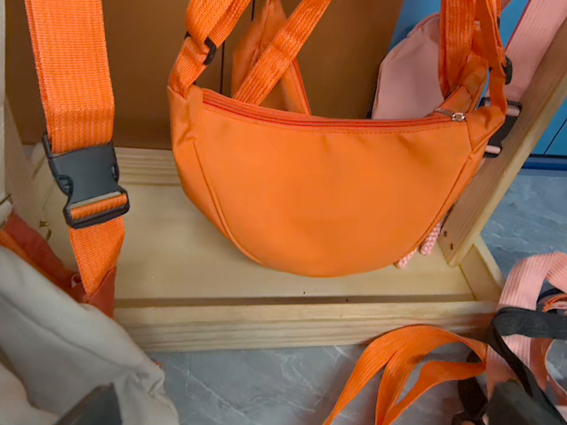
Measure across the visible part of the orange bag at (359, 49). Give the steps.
Real span ≈ 24.7 cm
Edge pixels: (184, 44), (502, 54)
Apparent span = sqrt((502 - 184)^2 + (54 - 44)^2) = 318 px
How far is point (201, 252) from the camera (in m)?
0.485
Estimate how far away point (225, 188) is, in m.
0.367
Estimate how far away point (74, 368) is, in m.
0.277
